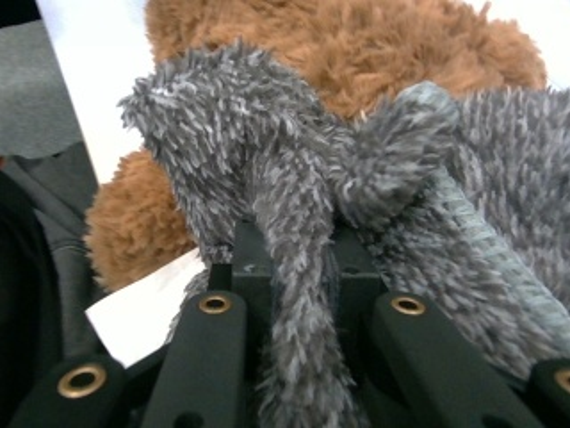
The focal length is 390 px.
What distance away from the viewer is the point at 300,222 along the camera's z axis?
0.287 feet

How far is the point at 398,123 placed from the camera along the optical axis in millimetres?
97

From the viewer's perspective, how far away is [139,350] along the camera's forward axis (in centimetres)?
17.6

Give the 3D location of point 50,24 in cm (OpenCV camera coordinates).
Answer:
(-19.3, -15.7, 30.0)

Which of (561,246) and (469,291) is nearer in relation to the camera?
(469,291)

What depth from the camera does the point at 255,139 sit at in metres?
0.103

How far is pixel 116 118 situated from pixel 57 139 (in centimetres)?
103.8

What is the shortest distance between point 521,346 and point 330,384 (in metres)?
0.048

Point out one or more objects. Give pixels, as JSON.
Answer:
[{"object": "brown bear", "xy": [353, 45]}]

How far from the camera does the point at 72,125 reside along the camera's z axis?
3.718 ft

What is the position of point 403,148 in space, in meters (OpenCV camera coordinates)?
(0.028, -0.015, 0.094)

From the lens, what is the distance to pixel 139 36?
29.2 centimetres

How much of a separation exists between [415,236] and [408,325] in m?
0.037

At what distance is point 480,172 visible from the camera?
13.7 centimetres

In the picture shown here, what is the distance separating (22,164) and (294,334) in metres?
0.414

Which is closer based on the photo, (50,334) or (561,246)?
(561,246)

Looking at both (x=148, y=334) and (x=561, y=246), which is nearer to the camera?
(x=561, y=246)

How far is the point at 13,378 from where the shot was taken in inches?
8.58
